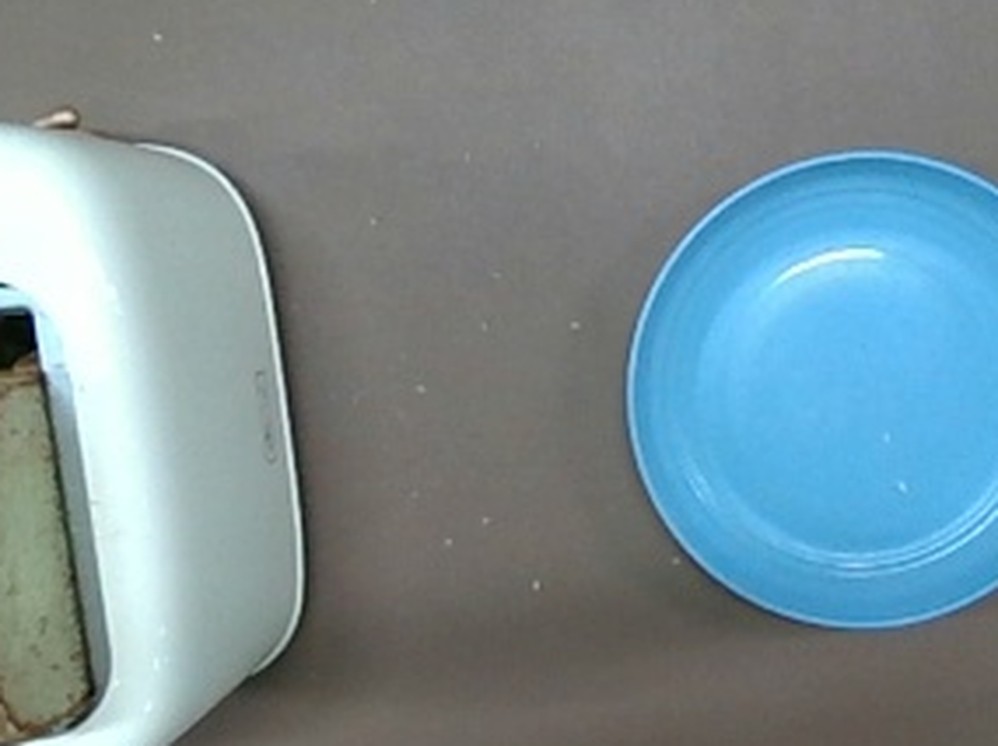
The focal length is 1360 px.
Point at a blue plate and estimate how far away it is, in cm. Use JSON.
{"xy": [870, 358], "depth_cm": 57.8}
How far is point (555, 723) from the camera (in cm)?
60.8
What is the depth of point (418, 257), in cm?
58.5
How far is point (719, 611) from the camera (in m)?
0.600
